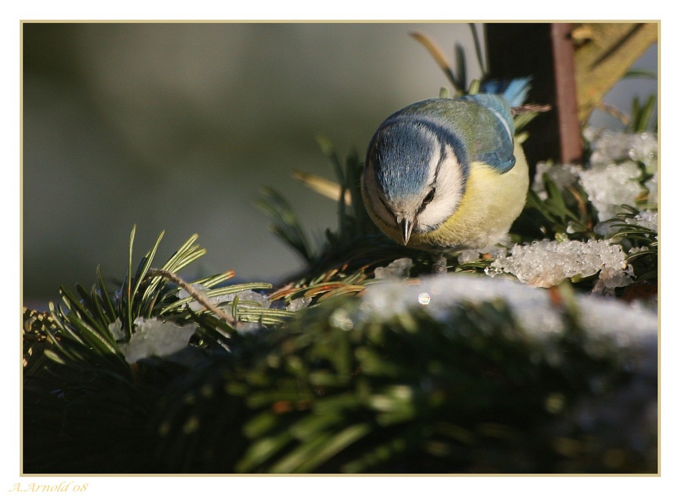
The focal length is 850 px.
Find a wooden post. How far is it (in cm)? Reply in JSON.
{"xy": [547, 84], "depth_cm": 26.8}
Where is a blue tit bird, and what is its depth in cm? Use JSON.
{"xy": [447, 173], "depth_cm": 26.3}
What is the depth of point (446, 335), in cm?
15.6
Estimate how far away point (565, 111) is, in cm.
26.5
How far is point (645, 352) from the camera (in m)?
0.151
